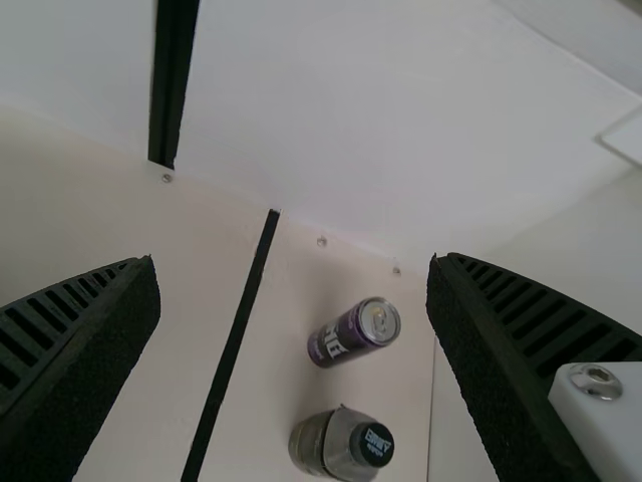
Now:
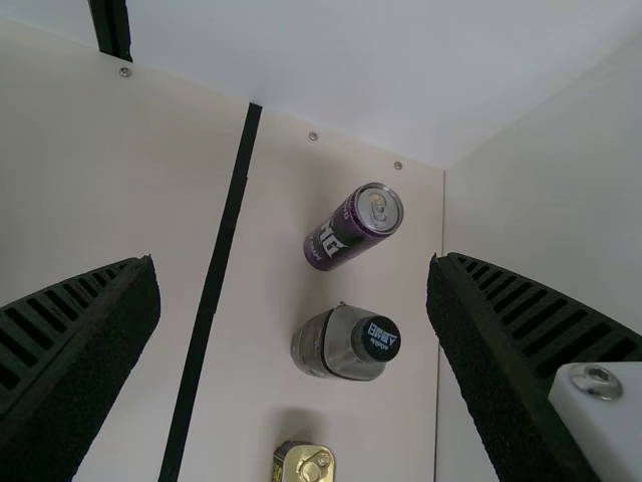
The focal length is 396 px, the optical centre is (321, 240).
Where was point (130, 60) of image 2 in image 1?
[172, 168]
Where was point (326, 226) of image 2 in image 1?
[331, 330]
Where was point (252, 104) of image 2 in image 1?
[271, 211]
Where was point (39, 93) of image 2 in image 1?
[93, 193]
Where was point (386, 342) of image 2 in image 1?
[381, 449]
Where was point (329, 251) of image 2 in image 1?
[332, 353]
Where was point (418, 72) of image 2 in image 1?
[418, 200]
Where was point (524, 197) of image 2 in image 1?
hidden
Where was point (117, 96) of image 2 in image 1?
[157, 198]
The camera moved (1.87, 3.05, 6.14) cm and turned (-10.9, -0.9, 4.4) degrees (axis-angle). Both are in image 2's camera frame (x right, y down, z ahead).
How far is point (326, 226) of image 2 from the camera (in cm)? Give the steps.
In image 1: (331, 330)
Lens distortion: small
Corrected for the turn = (331, 330) rotated by (10.9, 0.9, -4.4) degrees = (341, 252)
Shift in y = 252 - 226 = 26 px
Pixels from centre = 252 - 240 = 12 px
Depth = (focal length · move down - pixels from centre · move ahead) / shift = (396 · 3.05 - 12 · 6.14) / 26 = (1207.8 - 73.68) / 26 = 1134.12 / 26 = 43.6 cm
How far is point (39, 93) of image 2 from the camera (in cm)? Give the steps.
In image 1: (93, 193)
Lens distortion: small
Corrected for the turn = (93, 193) rotated by (10.9, 0.9, -4.4) degrees = (87, 133)
Shift in x = 87 - 39 = 48 px
Pixels from centre = 87 - 321 = -234 px
Depth = (focal length · move right - pixels from centre · move ahead) / shift = (396 · 1.87 - (-234) · 6.14) / 48 = (740.52 - (-1436.76)) / 48 = 2177.28 / 48 = 45.4 cm
